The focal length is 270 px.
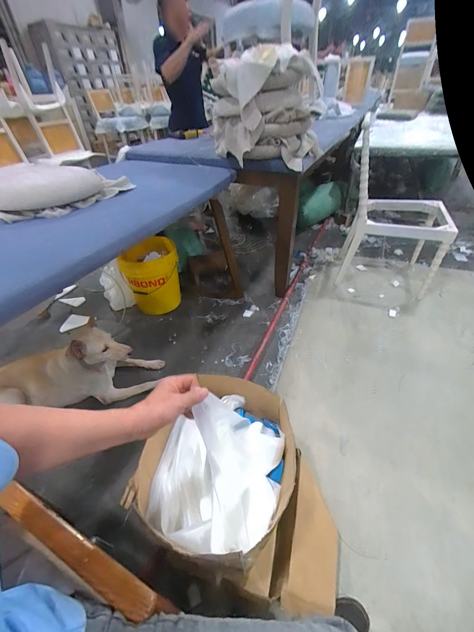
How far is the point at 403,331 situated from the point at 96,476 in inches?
58.45

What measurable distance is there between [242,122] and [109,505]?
142.8 centimetres

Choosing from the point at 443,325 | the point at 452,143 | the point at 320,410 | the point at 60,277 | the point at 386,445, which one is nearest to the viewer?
the point at 60,277

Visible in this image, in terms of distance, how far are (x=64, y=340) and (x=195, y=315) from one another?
735mm

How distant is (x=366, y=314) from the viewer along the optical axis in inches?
61.06

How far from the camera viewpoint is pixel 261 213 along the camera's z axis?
2679 mm

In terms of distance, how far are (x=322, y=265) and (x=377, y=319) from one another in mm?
626

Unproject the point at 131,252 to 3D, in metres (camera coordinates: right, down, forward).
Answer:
(-0.592, -0.354, 1.532)

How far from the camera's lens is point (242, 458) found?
2.434 feet

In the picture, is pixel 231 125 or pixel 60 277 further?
pixel 231 125

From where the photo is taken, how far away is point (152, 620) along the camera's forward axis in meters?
0.351

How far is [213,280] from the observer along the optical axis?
187.2 cm

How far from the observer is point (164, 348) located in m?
1.433

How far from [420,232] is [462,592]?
141.3 centimetres

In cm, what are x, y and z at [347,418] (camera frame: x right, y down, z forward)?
(44.1, 41.0, 109.4)

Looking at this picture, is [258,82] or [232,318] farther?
[232,318]

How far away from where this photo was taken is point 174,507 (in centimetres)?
67.5

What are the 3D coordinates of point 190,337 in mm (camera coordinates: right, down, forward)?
(-254, 117, 1486)

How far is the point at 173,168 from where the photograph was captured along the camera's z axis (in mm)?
1322

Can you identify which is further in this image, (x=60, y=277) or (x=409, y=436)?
(x=409, y=436)

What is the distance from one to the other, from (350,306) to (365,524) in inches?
42.86

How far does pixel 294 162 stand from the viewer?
1.171m

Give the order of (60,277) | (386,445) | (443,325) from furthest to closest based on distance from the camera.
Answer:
(443,325) → (386,445) → (60,277)
